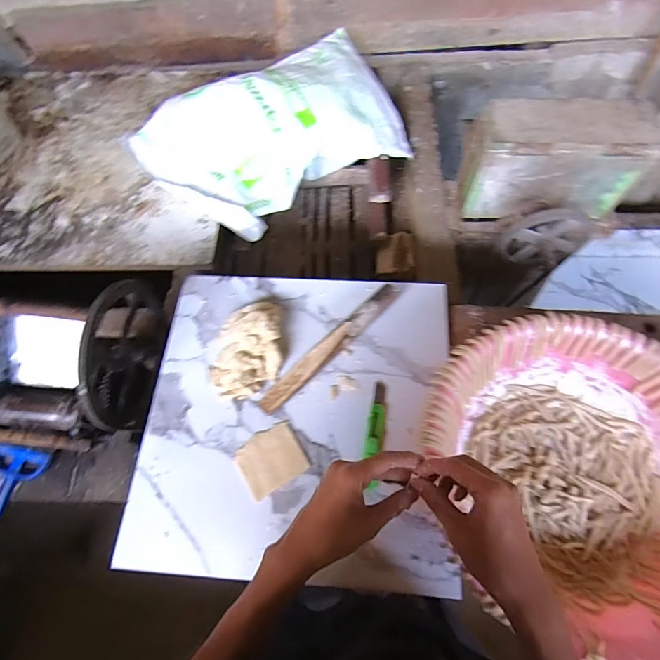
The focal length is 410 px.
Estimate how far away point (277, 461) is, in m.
0.639
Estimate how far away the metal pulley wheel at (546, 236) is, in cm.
98.6
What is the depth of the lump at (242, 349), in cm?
70.6
